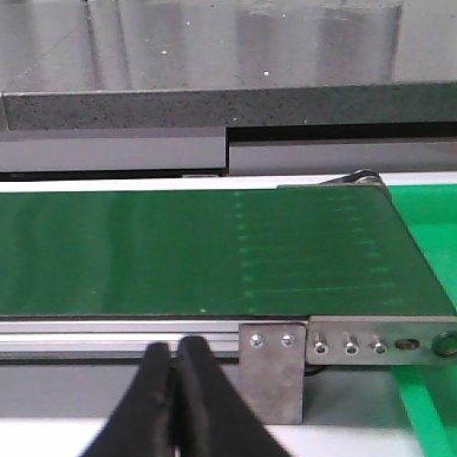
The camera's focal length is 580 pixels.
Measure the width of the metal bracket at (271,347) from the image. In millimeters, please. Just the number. 33
